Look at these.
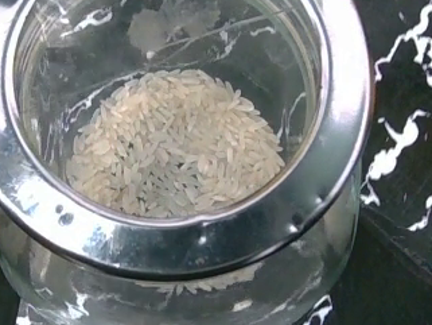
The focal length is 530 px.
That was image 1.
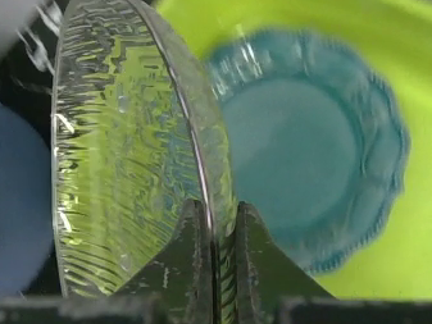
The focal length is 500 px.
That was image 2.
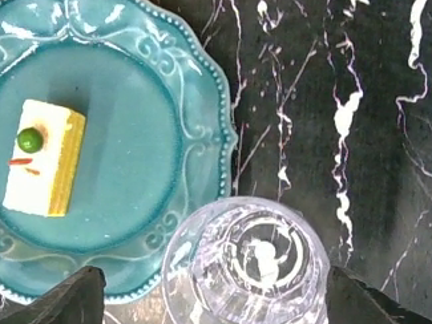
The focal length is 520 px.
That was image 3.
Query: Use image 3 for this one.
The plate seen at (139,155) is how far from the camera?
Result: 34.2 cm
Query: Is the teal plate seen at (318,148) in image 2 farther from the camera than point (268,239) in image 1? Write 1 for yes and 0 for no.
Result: 1
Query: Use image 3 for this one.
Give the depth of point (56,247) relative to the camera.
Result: 33.7 cm
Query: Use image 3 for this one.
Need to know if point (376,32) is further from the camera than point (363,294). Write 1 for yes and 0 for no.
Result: 1
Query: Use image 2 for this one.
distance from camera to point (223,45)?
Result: 43.3 cm
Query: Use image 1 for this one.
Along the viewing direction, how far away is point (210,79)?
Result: 11.5 cm
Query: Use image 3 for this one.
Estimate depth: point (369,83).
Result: 31.9 cm
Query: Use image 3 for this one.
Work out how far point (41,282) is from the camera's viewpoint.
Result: 32.5 cm
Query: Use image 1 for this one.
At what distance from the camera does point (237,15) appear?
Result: 10.8 cm
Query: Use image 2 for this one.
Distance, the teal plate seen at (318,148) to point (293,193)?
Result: 4.3 cm
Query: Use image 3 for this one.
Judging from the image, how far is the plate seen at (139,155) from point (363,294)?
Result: 24.4 cm
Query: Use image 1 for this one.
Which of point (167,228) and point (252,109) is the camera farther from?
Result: point (252,109)
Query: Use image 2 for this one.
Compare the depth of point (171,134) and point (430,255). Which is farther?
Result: point (430,255)
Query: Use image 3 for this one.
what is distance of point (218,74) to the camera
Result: 32.2 cm
